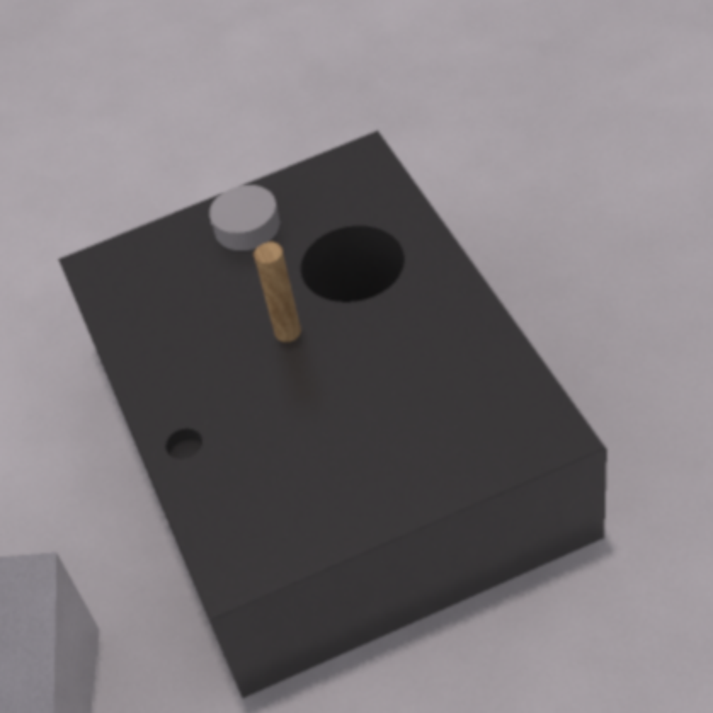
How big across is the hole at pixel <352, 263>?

around 25 millimetres

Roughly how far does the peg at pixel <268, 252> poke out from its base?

around 26 millimetres

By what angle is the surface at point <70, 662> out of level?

around 90°

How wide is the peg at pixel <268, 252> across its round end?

around 6 millimetres

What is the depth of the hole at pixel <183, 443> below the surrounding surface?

around 4 millimetres

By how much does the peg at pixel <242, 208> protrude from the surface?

around 6 millimetres

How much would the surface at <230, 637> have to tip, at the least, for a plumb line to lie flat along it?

around 0°

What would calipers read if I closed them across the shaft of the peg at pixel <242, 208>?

around 16 millimetres

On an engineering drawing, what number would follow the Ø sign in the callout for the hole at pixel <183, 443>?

around 8 millimetres

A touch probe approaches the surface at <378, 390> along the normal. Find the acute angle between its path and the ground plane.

around 90°

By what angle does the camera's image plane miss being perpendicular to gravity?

around 40°

